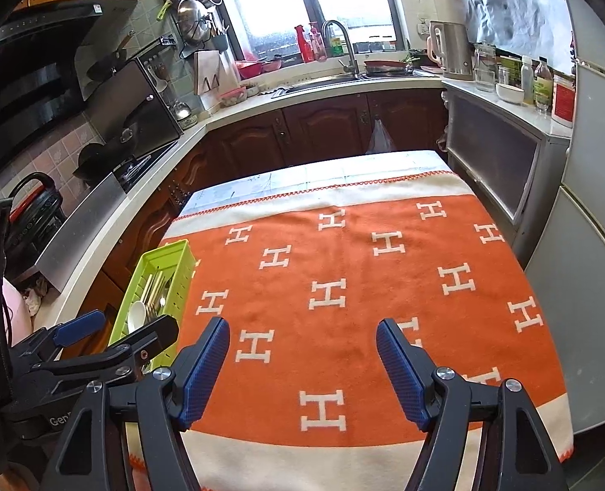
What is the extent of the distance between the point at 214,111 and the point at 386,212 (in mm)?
1205

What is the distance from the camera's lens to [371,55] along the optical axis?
1.192 meters

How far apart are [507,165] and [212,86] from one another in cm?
139.7

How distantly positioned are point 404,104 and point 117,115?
1288 mm

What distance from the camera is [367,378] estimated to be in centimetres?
23.3

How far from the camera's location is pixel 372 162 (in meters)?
0.558

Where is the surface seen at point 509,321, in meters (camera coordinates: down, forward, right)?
(0.088, 0.221, 0.251)

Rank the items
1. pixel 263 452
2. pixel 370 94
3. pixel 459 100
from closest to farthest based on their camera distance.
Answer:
pixel 263 452, pixel 459 100, pixel 370 94

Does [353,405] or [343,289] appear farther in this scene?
[343,289]

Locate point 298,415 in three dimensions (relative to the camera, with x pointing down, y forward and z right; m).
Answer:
(0.175, 0.220, -0.004)

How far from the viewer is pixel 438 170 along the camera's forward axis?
481 millimetres

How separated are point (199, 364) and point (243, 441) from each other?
212mm

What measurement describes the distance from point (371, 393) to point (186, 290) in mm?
321

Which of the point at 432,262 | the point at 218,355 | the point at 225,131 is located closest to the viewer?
the point at 218,355

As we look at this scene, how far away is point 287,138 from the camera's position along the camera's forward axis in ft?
3.508

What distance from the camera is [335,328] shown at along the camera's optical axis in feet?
0.941

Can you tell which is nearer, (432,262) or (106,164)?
(432,262)

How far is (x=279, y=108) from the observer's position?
0.972 metres

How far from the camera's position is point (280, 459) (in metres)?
0.186

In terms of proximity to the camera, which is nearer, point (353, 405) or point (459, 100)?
point (353, 405)

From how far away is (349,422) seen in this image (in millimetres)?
203

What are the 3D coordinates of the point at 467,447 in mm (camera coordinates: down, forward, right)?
(190, 144, 159)

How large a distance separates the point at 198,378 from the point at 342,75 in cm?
154.3
